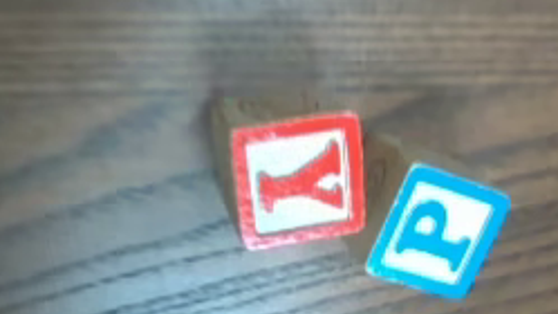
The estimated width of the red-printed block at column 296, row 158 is 0.03m.
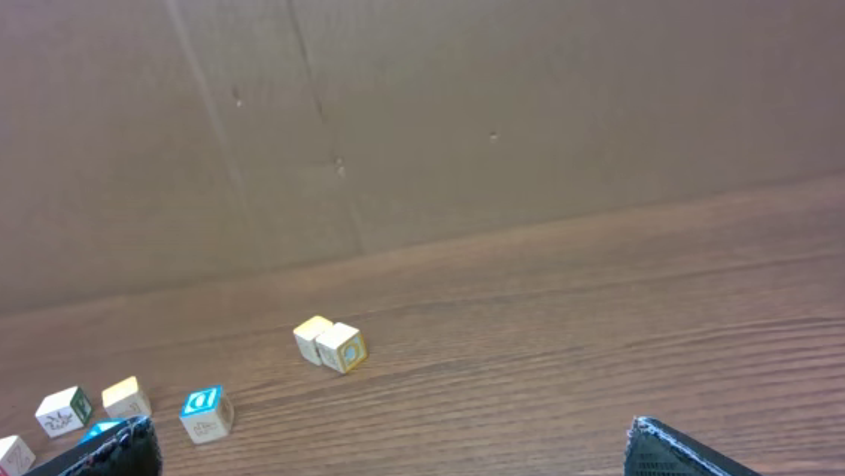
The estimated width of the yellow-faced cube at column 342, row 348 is 0.04m.
